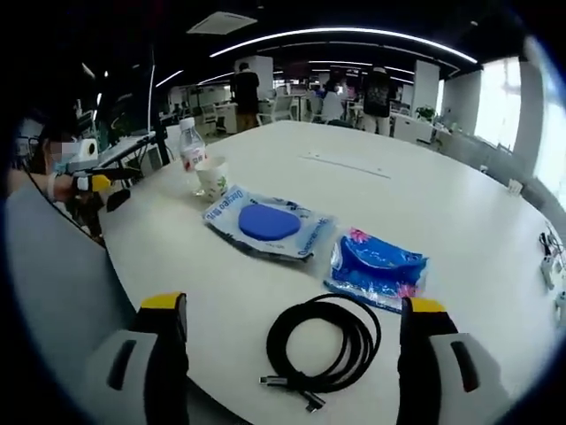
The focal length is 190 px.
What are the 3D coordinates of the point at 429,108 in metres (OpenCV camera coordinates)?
(2.428, -1.882, 2.189)

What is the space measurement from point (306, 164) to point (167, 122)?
17.964ft

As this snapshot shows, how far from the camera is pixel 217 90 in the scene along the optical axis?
4.320 meters

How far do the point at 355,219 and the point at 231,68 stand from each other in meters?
6.119

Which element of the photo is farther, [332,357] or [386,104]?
[386,104]

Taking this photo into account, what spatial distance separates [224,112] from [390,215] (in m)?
4.315

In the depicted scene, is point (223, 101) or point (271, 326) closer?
point (271, 326)

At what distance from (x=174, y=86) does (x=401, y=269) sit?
6.126 m

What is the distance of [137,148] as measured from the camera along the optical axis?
41.7 centimetres

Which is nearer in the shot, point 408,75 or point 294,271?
point 294,271

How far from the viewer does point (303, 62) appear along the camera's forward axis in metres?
2.738

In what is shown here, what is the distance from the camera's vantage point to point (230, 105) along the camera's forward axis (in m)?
3.379

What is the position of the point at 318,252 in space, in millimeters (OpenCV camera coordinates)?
(40, 53, 263)

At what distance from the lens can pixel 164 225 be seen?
31.3cm

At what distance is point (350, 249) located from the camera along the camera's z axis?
0.228m

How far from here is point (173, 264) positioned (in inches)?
9.48

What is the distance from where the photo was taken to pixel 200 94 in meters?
4.138
